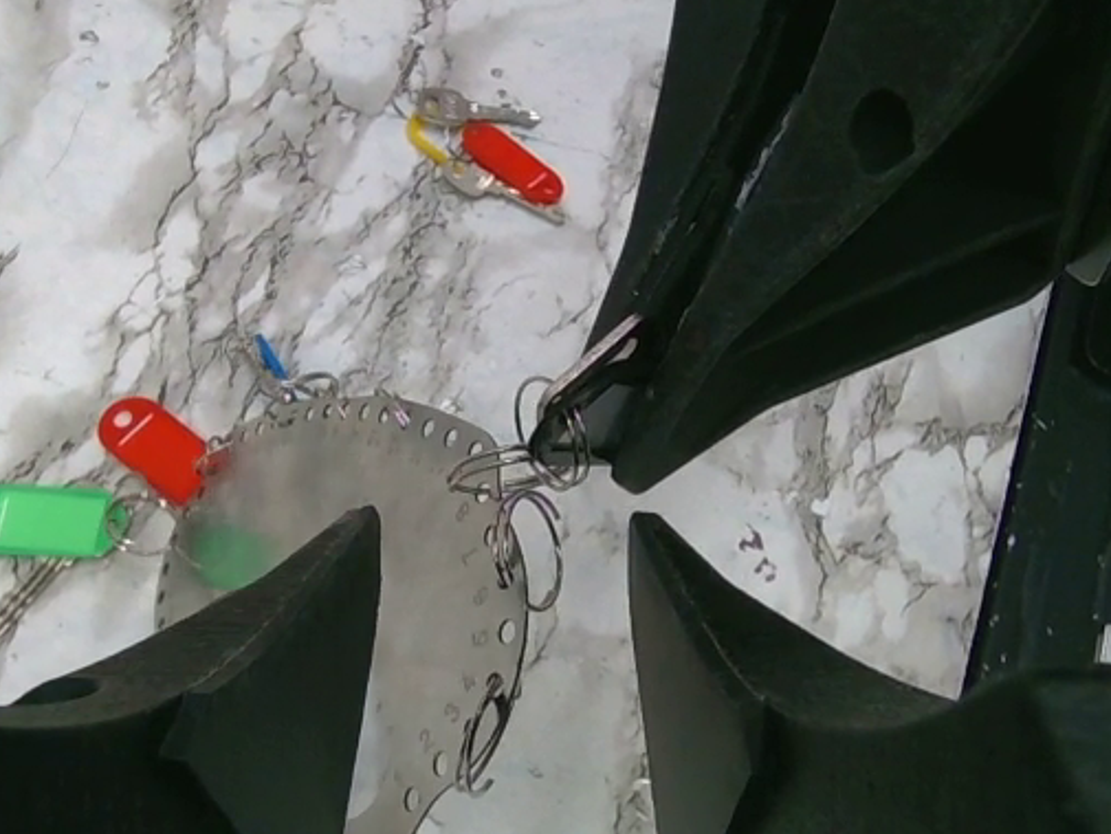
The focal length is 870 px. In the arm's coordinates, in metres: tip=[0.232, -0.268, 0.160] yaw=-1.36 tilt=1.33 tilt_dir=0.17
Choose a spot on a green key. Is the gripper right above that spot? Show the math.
Green key: pixel (9, 518)
Where the gripper would land: (493, 554)
Gap right in the picture ≈ -0.133 m
Gap up in the picture ≈ 0.039 m
Picture right, in the arm's axes = (cos(yaw), sin(yaw)) = (cos(-1.36), sin(-1.36)) = (0.209, -0.978)
Picture up, in the arm's axes = (-sin(yaw), cos(yaw)) = (0.978, 0.209)
Move = gap right × picture right + gap up × picture up = -0.133 × (0.209, -0.978) + 0.039 × (0.978, 0.209) = (0.010, 0.138) m
New position = tip + move = (0.232, -0.268) + (0.010, 0.138) = (0.242, -0.130) m
Distance to move = √(0.010² + 0.138²) = 0.138 m
Lined up (within 0.02 m)? 0.138 ≥ 0.02, so no
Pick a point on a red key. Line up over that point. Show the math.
Red key: pixel (487, 144)
Where the gripper would land: (493, 554)
Gap right in the picture ≈ 0.008 m
Gap up in the picture ≈ 0.212 m
Picture right, in the arm's axes = (cos(yaw), sin(yaw)) = (cos(-1.36), sin(-1.36)) = (0.209, -0.978)
Picture up, in the arm's axes = (-sin(yaw), cos(yaw)) = (0.978, 0.209)
Move = gap right × picture right + gap up × picture up = 0.008 × (0.209, -0.978) + 0.212 × (0.978, 0.209) = (0.209, 0.036) m
New position = tip + move = (0.232, -0.268) + (0.209, 0.036) = (0.441, -0.232) m
Distance to move = √(0.209² + 0.036²) = 0.212 m
Lined up before the move (within 0.02 m)? 0.212 ≥ 0.02, so no
